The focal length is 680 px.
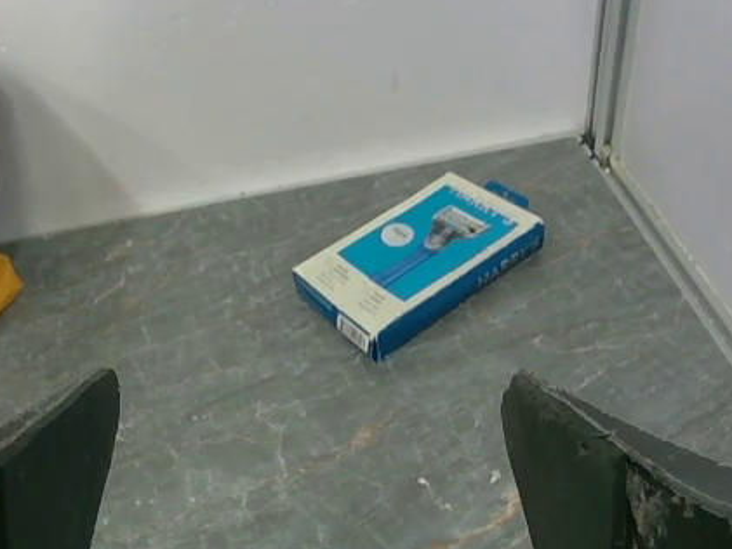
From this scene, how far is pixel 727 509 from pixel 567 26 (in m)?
0.702

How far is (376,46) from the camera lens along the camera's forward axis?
2.257 ft

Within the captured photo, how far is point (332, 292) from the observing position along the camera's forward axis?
56.4 cm

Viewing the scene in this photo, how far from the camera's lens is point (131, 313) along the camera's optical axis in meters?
0.620

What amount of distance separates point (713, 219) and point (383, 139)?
1.102 ft

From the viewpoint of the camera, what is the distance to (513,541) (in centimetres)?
41.9

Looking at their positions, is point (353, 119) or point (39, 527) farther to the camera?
point (353, 119)

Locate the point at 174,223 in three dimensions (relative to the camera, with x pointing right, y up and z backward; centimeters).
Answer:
(-20.5, 5.5, -71.9)

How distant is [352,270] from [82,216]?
1.202 ft

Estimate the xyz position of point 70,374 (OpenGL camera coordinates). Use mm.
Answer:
(-257, -87, -571)

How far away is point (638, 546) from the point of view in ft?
0.295

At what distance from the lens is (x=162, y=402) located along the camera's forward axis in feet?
1.756

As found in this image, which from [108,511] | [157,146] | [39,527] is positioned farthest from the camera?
[157,146]

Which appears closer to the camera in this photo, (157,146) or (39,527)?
(39,527)

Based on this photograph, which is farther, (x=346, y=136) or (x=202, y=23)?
(x=346, y=136)

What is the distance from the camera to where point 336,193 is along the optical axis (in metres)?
0.721

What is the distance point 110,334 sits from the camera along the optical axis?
0.603 metres

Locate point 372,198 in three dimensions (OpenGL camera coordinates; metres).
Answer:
(0.006, 0.077, -0.705)

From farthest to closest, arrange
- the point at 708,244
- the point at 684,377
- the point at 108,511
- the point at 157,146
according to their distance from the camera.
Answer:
the point at 157,146 > the point at 708,244 > the point at 684,377 > the point at 108,511

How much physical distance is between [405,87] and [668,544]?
2.215 ft

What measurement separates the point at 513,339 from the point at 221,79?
388 mm

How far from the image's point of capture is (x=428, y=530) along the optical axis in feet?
1.412

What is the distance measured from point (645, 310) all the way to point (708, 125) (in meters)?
0.156
